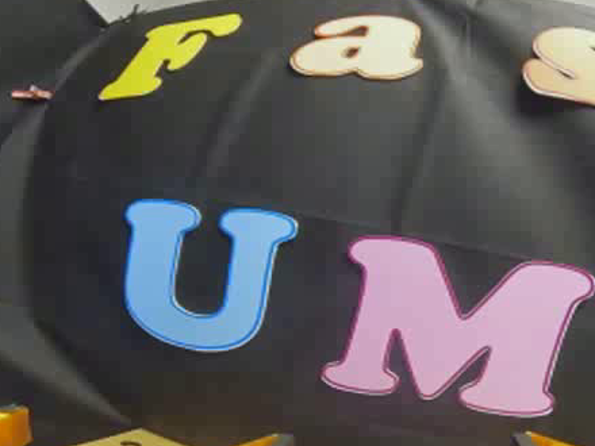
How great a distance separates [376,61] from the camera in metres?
0.650

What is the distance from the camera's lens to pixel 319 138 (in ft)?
2.125

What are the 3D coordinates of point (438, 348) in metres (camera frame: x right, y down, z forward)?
(0.201, 0.203, 0.541)

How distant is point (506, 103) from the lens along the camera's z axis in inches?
22.23

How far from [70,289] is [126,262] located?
0.511 feet

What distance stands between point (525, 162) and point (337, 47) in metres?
0.403

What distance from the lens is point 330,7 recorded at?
71.3cm

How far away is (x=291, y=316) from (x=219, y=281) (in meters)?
0.145

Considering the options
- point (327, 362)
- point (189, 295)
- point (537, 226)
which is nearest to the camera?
point (537, 226)

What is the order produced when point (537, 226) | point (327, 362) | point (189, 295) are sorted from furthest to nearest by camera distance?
point (189, 295), point (327, 362), point (537, 226)

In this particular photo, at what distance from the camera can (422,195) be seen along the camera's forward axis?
582mm

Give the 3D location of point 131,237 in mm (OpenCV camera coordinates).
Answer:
(-326, 13, 744)

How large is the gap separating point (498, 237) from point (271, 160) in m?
0.381

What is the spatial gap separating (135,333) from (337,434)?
0.441 meters

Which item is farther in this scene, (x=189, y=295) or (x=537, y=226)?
(x=189, y=295)

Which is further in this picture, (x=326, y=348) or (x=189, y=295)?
(x=189, y=295)

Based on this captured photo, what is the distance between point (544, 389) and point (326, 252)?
16.29 inches

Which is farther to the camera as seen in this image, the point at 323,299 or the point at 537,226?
the point at 323,299

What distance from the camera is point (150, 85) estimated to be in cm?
76.8

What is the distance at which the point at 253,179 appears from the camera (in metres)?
0.677

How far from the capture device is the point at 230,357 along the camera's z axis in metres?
0.662

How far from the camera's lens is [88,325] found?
74.3 cm

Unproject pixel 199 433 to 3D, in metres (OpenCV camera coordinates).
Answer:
(-0.227, 0.456, 0.710)
